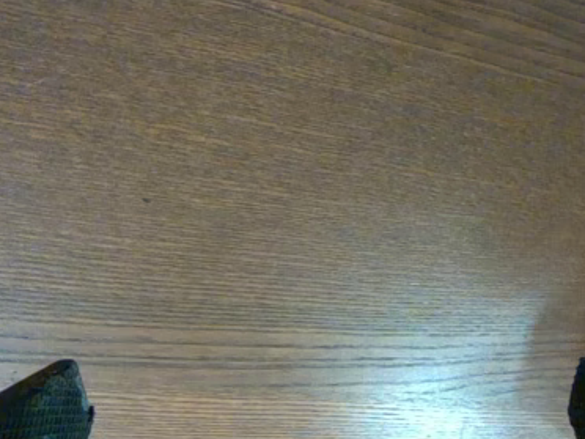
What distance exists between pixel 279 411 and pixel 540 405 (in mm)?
151

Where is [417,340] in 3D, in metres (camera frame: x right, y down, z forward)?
(0.065, 0.062, 0.261)

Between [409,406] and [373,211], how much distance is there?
110mm

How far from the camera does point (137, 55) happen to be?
0.689 ft

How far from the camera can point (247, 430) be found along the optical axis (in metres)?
0.257

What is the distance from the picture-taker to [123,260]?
0.750ft

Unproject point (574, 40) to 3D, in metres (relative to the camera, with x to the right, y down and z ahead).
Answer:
(0.138, -0.088, 0.236)

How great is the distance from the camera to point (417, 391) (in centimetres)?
26.8

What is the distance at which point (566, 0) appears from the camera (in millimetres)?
231

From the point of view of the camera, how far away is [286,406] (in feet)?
0.845

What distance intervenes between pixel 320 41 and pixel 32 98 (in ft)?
0.388

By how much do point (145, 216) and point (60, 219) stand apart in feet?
0.111

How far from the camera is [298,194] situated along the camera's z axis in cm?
23.3

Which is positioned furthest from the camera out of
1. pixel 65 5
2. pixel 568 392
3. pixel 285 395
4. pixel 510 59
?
pixel 568 392

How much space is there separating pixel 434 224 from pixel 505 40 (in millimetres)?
94

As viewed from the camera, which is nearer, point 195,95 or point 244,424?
point 195,95

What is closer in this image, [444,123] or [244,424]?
[444,123]

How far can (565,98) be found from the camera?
242mm

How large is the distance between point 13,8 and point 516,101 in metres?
0.219

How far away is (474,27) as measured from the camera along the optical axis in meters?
0.227

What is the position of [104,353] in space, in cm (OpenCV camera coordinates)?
(-8.3, 6.0, 23.7)

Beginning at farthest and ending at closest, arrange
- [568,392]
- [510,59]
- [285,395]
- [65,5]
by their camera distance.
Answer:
[568,392], [285,395], [510,59], [65,5]
